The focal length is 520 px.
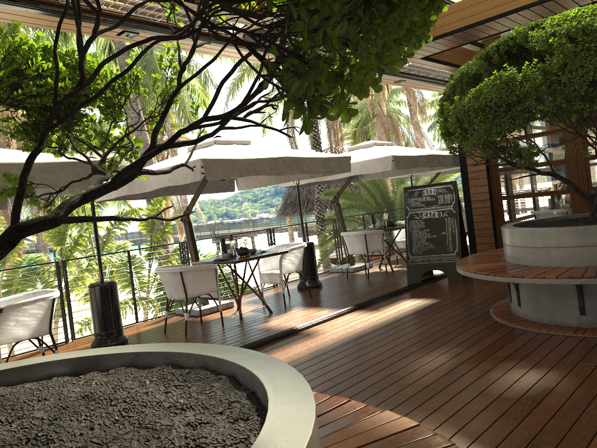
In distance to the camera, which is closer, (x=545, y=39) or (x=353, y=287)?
(x=545, y=39)

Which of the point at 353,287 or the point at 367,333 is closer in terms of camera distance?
the point at 367,333

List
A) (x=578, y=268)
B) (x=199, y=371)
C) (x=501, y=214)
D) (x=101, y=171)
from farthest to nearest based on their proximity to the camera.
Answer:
(x=501, y=214)
(x=578, y=268)
(x=101, y=171)
(x=199, y=371)

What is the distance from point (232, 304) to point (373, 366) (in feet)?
11.8

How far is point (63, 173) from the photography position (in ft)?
13.3

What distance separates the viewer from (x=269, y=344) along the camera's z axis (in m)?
5.01

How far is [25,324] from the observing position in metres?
4.55

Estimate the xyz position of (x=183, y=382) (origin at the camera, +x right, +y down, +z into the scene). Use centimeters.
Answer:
(-35, 51, 155)

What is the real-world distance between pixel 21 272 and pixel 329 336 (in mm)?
8782

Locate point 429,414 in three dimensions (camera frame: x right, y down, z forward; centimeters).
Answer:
(76, 116, 300)

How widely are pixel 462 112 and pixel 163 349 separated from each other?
10.8 feet

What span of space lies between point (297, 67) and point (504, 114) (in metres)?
3.75

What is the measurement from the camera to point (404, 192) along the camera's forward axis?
7.63 meters

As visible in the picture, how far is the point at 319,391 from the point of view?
3.59 m

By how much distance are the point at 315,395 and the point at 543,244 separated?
10.4 feet

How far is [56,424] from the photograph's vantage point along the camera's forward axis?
1226 mm

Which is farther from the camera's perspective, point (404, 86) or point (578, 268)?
point (404, 86)

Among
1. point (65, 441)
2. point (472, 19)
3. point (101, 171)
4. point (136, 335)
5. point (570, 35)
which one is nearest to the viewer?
point (65, 441)

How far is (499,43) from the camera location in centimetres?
460

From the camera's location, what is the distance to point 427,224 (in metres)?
7.37

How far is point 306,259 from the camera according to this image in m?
8.01

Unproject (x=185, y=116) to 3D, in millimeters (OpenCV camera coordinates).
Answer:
(-5427, -4647, 24739)

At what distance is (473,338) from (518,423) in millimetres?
1685
